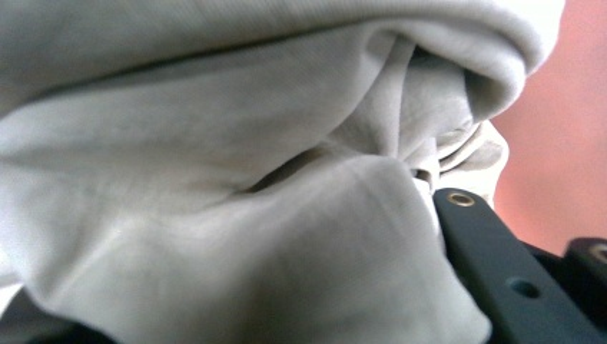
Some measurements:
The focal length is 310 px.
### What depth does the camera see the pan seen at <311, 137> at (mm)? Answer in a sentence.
I can't see the pan here.

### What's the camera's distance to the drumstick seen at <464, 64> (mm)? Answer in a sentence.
I can't see the drumstick here.

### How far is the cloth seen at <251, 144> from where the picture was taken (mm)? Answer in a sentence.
The scene depth at the cloth seen at <251, 144> is 71 mm.

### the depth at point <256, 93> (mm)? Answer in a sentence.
The distance between the lens and point <256, 93> is 69 mm.

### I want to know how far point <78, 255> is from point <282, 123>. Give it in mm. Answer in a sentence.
Going straight from point <78, 255> to point <282, 123> covers 50 mm.

